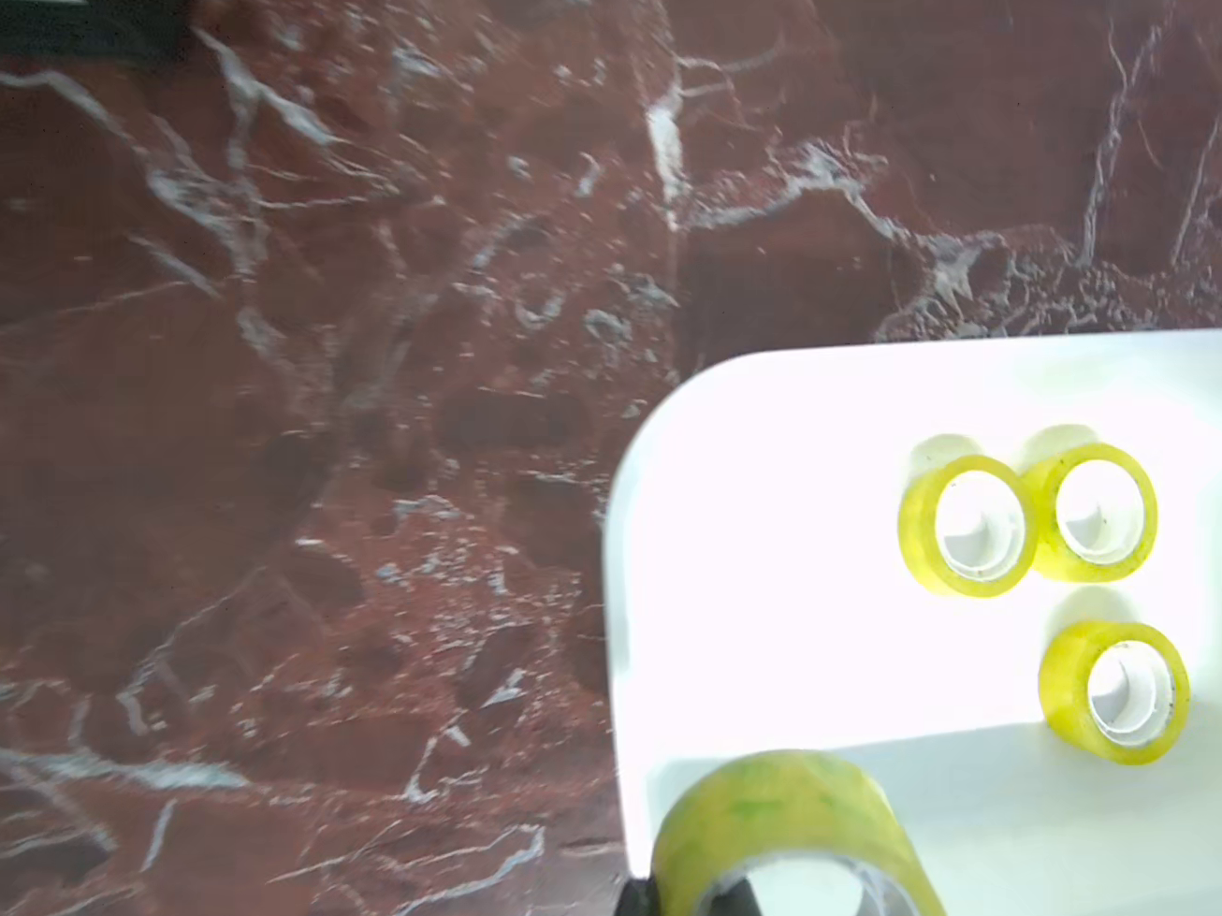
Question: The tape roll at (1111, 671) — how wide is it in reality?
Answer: 2 in

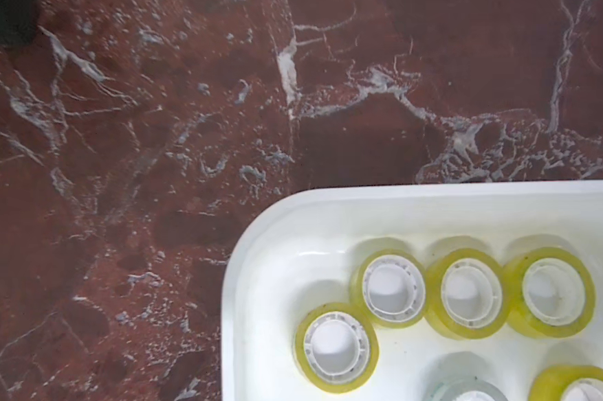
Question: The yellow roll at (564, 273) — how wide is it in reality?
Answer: 2 in

